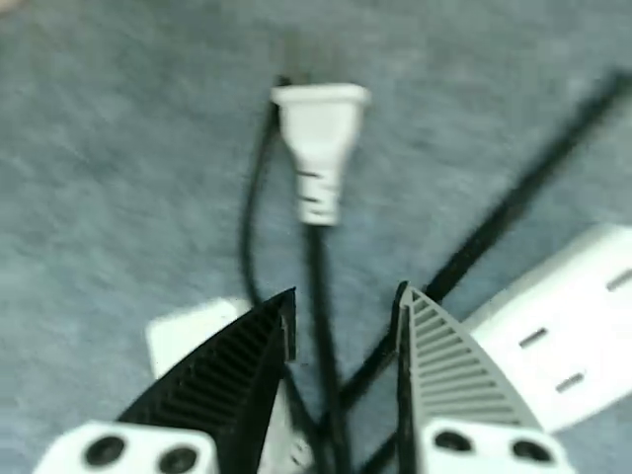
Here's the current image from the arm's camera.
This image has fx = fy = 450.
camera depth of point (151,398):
9 cm
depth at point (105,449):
7 cm
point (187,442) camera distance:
7 cm
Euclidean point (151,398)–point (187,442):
2 cm
